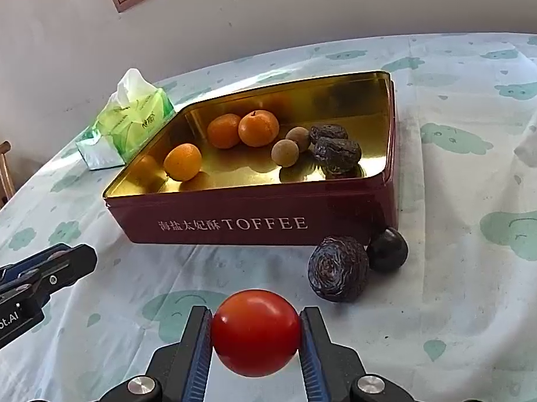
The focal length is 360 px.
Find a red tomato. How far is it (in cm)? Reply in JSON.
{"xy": [254, 328], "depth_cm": 10.7}
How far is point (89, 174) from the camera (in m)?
0.491
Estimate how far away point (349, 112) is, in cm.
34.4
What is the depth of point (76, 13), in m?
0.905
